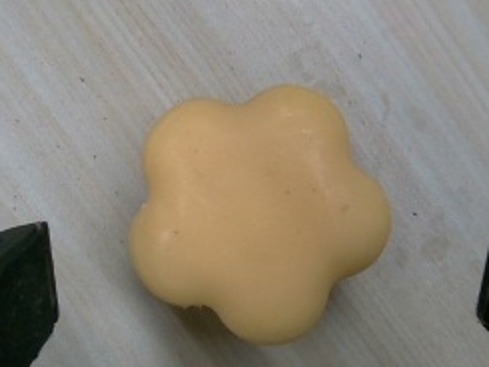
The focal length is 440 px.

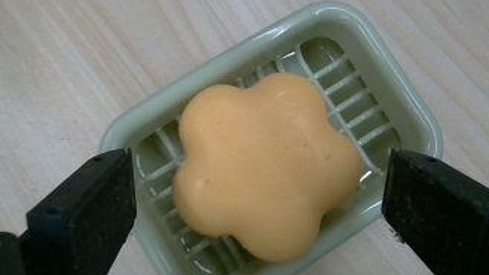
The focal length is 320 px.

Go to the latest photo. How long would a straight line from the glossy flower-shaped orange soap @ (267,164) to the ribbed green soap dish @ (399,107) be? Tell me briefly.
The glossy flower-shaped orange soap @ (267,164) and the ribbed green soap dish @ (399,107) are 0.069 meters apart.

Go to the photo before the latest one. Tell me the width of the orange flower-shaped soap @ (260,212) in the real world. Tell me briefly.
In reality, the orange flower-shaped soap @ (260,212) is 0.058 meters wide.

